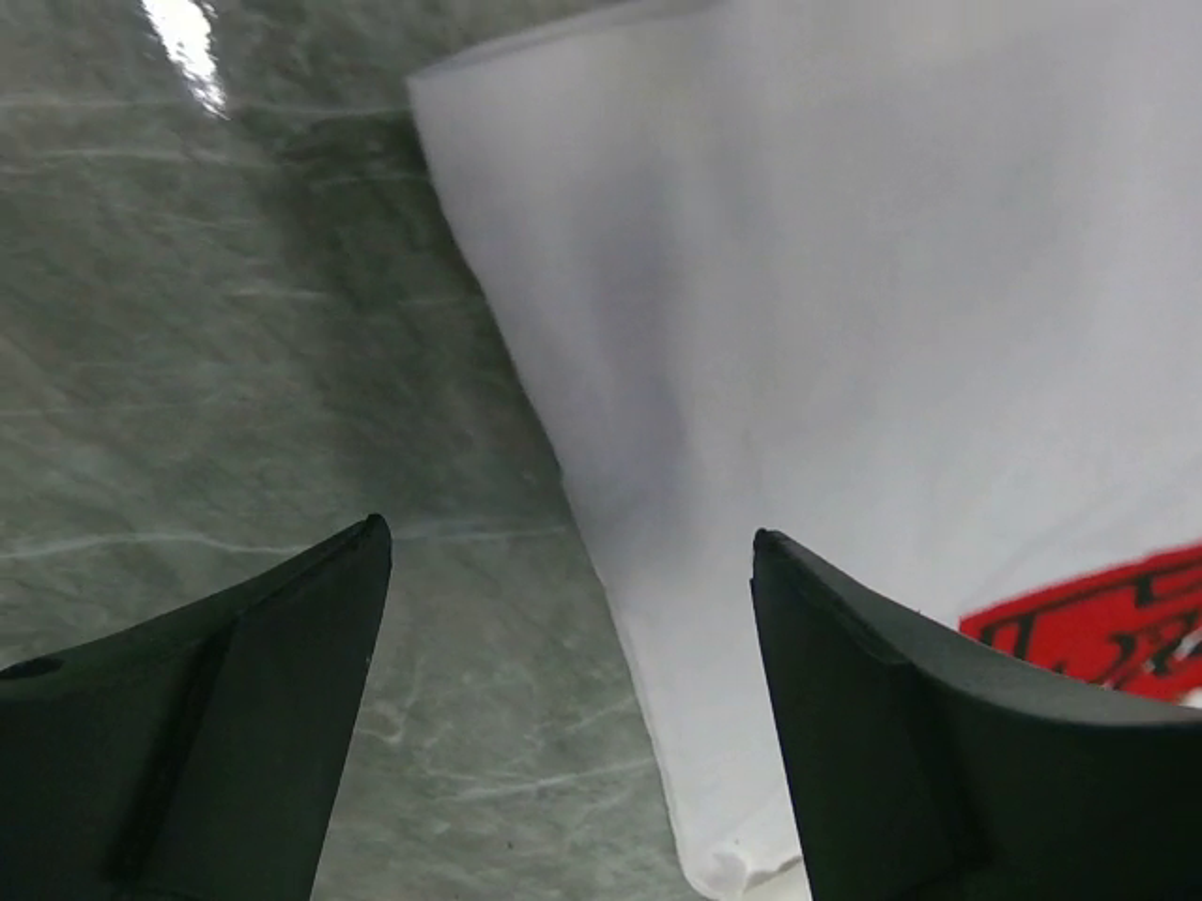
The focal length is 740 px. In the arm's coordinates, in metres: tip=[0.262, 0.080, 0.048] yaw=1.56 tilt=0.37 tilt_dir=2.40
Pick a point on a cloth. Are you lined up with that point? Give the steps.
Cloth: at (840, 271)
Where the gripper would land: (535, 434)
Gap right in the picture ≈ 0.073 m
Gap up in the picture ≈ 0.038 m
Picture right, in the arm's axes = (cos(yaw), sin(yaw)) = (cos(1.56), sin(1.56)) = (0.011, 1.000)
Picture up, in the arm's axes = (-sin(yaw), cos(yaw)) = (-1.000, 0.011)
Move = gap right · picture right + gap up · picture up = 0.073 · (0.011, 1.000) + 0.038 · (-1.000, 0.011) = (-0.037, 0.073) m
Target = tip + move = (0.262, 0.080) + (-0.037, 0.073) = (0.225, 0.153) m
Length of the move = √((-0.037)² + 0.073²) = 0.082 m
Lined up (within 0.02 m)? 0.082 ≥ 0.02, so no
